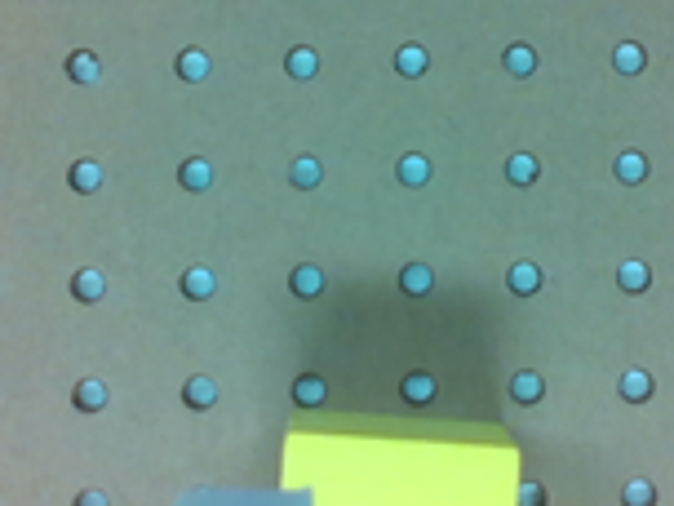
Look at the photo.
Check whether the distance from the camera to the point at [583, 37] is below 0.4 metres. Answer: yes
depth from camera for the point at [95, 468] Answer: 0.317 metres
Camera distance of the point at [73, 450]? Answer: 0.317 metres
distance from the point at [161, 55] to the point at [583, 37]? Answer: 0.096 metres
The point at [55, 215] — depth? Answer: 0.313 metres
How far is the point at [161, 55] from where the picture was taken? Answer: 0.310 metres
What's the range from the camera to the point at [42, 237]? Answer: 0.314 metres
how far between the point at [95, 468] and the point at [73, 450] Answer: 0.006 metres
